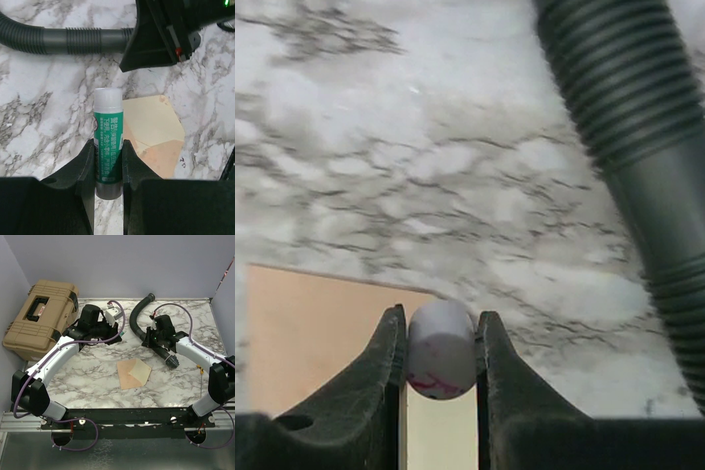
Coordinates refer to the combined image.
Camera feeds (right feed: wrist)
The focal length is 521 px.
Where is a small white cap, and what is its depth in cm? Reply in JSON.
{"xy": [440, 349], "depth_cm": 13.1}
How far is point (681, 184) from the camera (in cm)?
16.9
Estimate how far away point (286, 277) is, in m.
0.281
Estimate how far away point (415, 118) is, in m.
0.247
